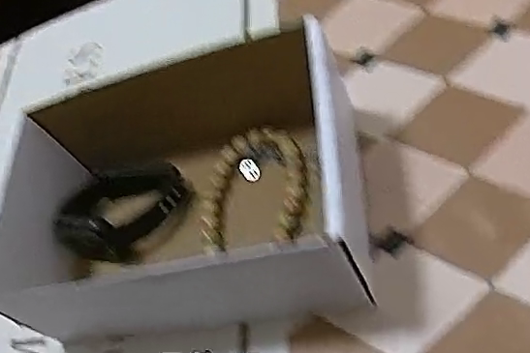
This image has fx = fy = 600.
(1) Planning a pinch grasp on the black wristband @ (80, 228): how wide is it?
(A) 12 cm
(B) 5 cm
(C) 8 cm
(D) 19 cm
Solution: C
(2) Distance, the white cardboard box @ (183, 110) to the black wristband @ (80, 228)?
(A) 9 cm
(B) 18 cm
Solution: A
